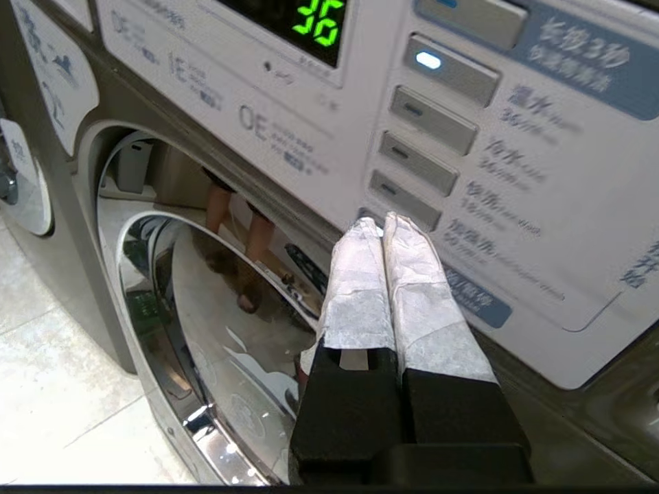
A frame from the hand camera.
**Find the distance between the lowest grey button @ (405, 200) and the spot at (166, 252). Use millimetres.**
468 millimetres

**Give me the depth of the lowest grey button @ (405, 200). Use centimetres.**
Estimated at 16.1 centimetres.

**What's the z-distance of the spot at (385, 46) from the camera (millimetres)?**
Looks like 135 millimetres.

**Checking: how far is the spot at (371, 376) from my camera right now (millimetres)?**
The depth is 82 millimetres.

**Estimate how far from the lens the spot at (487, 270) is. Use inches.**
The depth is 6.1 inches.

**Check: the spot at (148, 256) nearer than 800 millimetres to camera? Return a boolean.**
true

